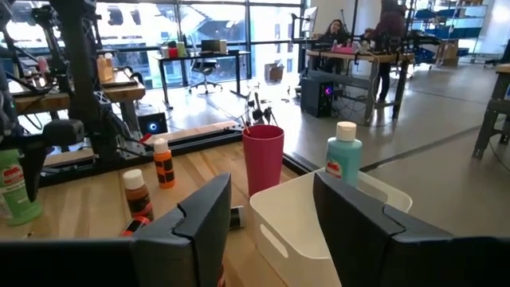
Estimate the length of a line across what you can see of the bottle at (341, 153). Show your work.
Physical span ≈ 4.8 cm
Opposite edges: (326, 152), (360, 155)
Span in pixels = √((360 - 326)² + (155 - 152)²) = 34 px
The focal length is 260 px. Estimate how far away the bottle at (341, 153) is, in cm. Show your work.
Distance from the camera = focal length · physical span / span in pixels = 260 · 4.8 / 34 = 36.7 cm
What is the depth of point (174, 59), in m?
3.797
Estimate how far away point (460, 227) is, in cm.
157.9
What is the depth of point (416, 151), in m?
2.537
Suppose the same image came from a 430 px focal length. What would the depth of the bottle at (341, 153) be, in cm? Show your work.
Distance from the camera = focal length · physical span / span in pixels = 430 · 4.8 / 34 = 60.7 cm
